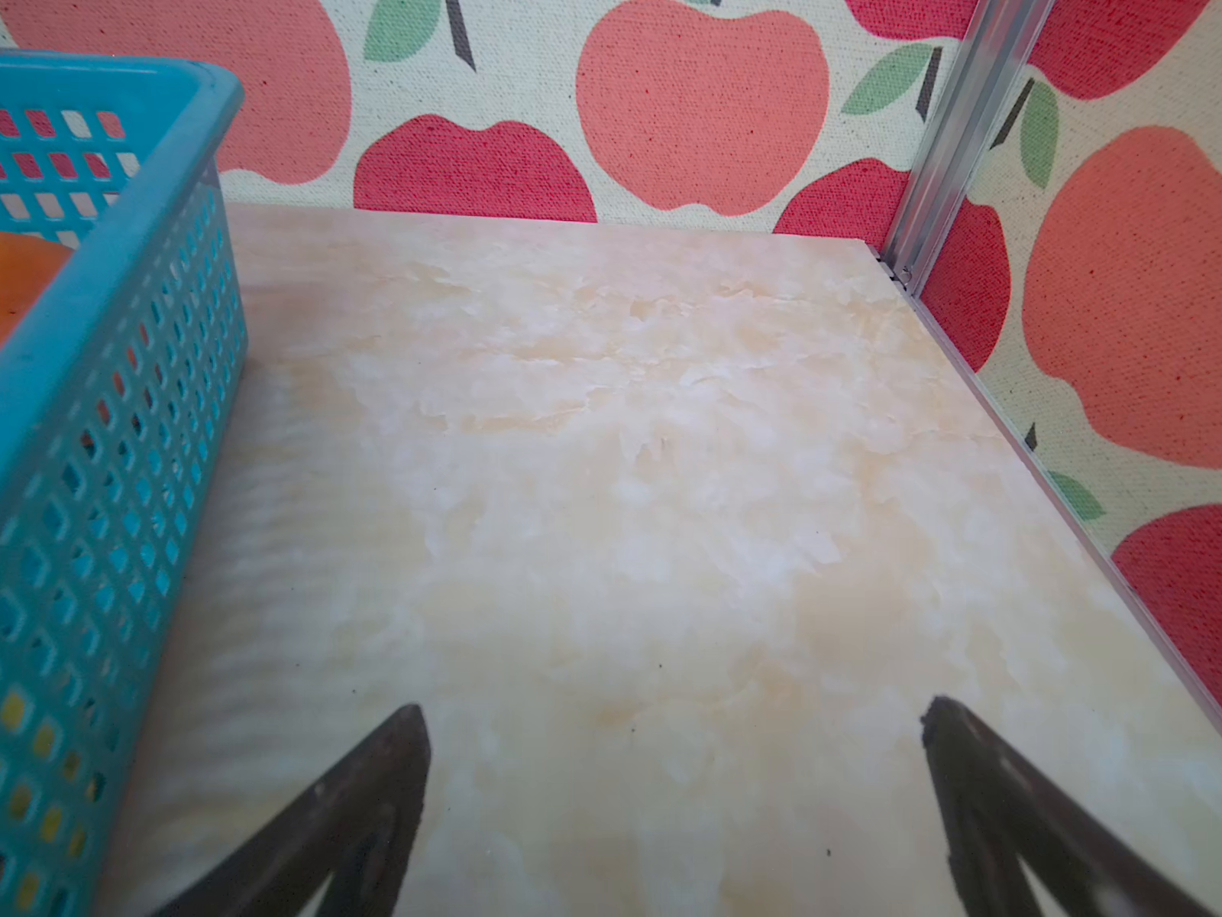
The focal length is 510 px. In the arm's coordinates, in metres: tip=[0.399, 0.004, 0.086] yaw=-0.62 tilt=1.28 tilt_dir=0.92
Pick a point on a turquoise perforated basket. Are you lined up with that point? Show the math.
Turquoise perforated basket: pixel (95, 445)
Going straight down, the gripper lands at: (642, 837)
Offset right in the image: about -0.143 m
Offset up in the image: about 0.056 m
Image right, in the arm's axes = (cos(yaw), sin(yaw)) = (cos(-0.62), sin(-0.62)) = (0.814, -0.581)
Image up, in the arm's axes = (-sin(yaw), cos(yaw)) = (0.581, 0.814)
Move = offset right * image right + offset up * image up = -0.143 * (0.814, -0.581) + 0.056 * (0.581, 0.814) = (-0.084, 0.129) m
Target = tip + move = (0.399, 0.004) + (-0.084, 0.129) = (0.315, 0.133) m
Distance to move = sqrt((-0.084)^2 + 0.129^2) = 0.154 m
Lined up (within 0.02 m)? 0.154 >= 0.02, so no
